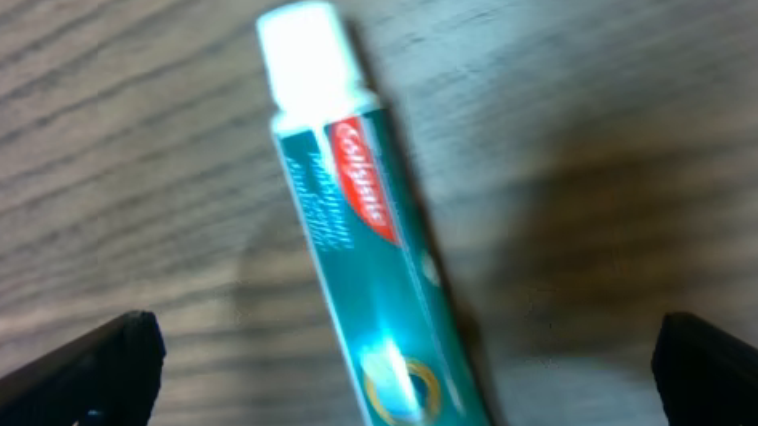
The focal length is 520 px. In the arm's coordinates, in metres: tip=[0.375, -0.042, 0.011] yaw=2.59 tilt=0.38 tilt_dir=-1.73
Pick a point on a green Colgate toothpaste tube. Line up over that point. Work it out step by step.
Green Colgate toothpaste tube: at (422, 402)
Where the gripper would land: (402, 337)
Error right in the picture ≈ 0.004 m
Error up in the picture ≈ -0.012 m
Picture right, in the arm's axes = (cos(yaw), sin(yaw)) = (cos(2.59), sin(2.59)) = (-0.852, 0.524)
Picture up, in the arm's axes = (-sin(yaw), cos(yaw)) = (-0.524, -0.852)
Move = error right × picture right + error up × picture up = 0.004 × (-0.852, 0.524) + (-0.012) × (-0.524, -0.852) = (0.003, 0.012) m
Goal = tip + move = (0.375, -0.042) + (0.003, 0.012) = (0.378, -0.030) m
Distance to move = √(0.003² + 0.012²) = 0.012 m
Already lined up (within 0.02 m)? 0.012 < 0.02, so yes
